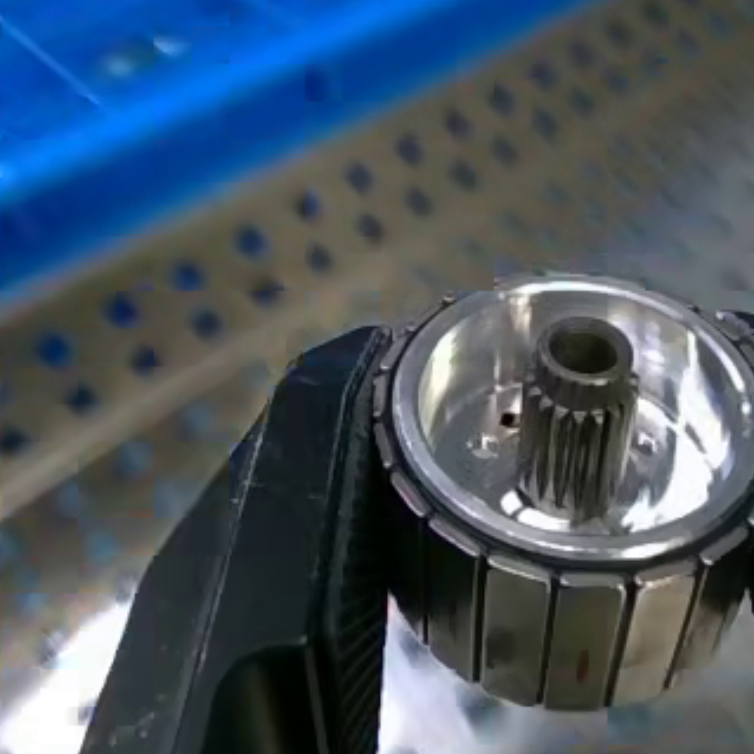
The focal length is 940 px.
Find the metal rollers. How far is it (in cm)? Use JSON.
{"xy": [587, 637], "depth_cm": 7.1}
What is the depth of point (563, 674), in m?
0.075
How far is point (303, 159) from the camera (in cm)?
19.6
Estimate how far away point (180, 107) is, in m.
0.180
